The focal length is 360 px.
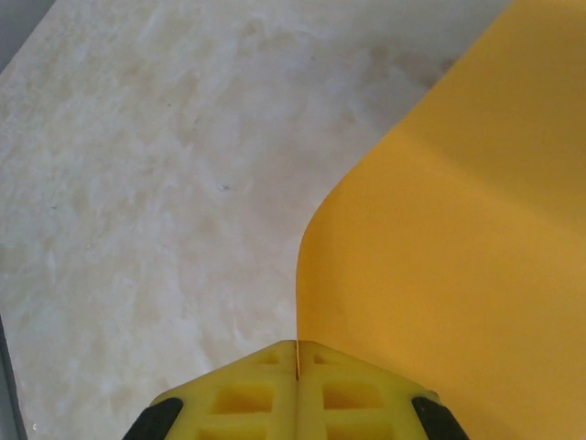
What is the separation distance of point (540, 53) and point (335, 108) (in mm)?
82

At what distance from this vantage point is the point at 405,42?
167 mm

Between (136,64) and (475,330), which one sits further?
(136,64)

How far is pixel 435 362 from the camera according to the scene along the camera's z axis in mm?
111

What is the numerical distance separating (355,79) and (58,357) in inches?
8.96

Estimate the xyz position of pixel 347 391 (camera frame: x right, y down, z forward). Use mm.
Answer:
(11, 33, 71)

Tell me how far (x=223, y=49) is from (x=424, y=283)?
0.198 m

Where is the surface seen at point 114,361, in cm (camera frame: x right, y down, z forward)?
(-9.3, 7.2, 18.7)

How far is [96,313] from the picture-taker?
8.14 inches

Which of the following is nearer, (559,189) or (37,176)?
(559,189)

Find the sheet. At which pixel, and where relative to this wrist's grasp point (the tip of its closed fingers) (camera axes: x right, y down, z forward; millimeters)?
[458,229], offset (54, -33, 26)

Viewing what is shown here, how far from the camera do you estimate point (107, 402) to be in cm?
17.9

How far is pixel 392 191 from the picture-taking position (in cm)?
13.8

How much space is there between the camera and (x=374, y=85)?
167 mm

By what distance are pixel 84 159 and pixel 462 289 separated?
0.275 m

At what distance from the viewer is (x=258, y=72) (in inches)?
8.29

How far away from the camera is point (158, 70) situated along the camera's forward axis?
266 millimetres

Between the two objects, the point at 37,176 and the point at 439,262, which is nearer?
the point at 439,262
